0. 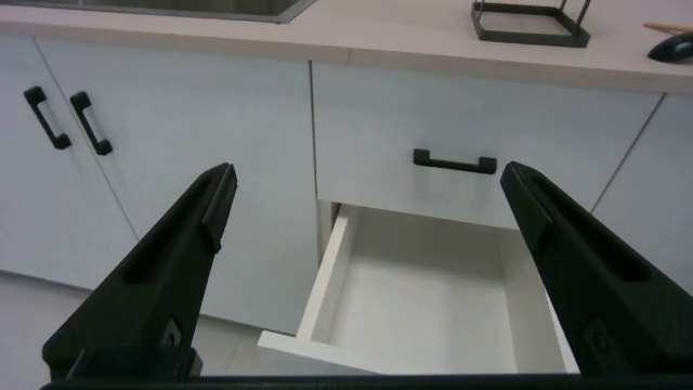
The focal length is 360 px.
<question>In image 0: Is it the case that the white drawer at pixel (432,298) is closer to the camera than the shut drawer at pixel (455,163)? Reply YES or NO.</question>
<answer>NO</answer>
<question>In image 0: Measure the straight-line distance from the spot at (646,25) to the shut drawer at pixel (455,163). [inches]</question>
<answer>As the crow flies, the spot at (646,25) to the shut drawer at pixel (455,163) is 13.1 inches.</answer>
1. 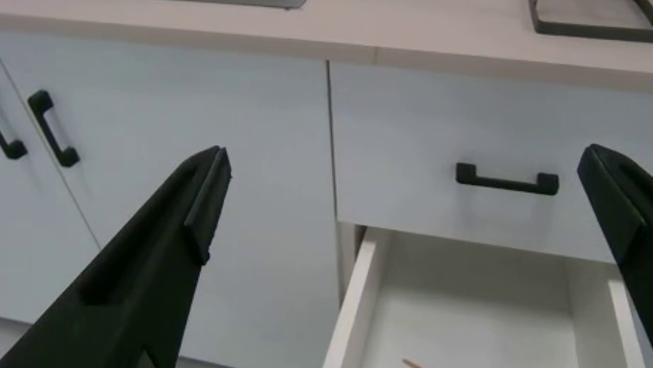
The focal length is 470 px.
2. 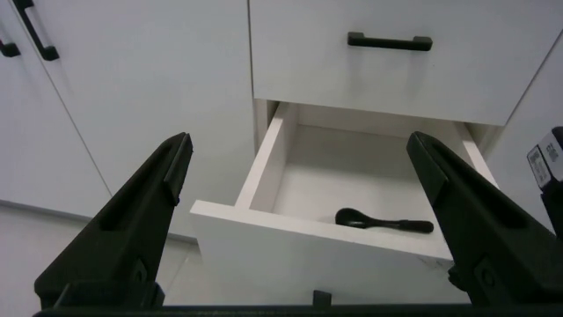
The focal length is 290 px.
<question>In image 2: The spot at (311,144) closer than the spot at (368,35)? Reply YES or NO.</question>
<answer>NO</answer>
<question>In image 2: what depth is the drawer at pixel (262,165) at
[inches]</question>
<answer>The camera sees the drawer at pixel (262,165) at a depth of 16.0 inches.</answer>
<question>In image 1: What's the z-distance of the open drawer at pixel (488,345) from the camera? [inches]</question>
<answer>The open drawer at pixel (488,345) appears at a camera distance of 24.6 inches.</answer>
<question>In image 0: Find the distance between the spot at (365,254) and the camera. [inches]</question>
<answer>The depth at the spot at (365,254) is 26.9 inches.</answer>
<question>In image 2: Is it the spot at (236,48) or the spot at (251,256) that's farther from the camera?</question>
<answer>From the camera's viewpoint, the farther of the spot at (236,48) and the spot at (251,256) is the spot at (236,48).</answer>
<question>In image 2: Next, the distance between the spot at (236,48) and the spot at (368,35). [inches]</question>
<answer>A straight line from the spot at (236,48) to the spot at (368,35) would be 7.2 inches long.</answer>
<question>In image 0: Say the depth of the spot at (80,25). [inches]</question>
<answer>Relative to the camera, the spot at (80,25) sits at a depth of 17.4 inches.</answer>
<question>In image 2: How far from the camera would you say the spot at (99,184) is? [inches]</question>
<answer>From where the picture was taken, the spot at (99,184) is about 26.7 inches away.</answer>
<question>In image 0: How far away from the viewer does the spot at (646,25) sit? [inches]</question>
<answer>The z-distance from the camera to the spot at (646,25) is 18.8 inches.</answer>
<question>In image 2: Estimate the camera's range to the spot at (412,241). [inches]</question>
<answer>The distance between the lens and the spot at (412,241) is 10.8 inches.</answer>
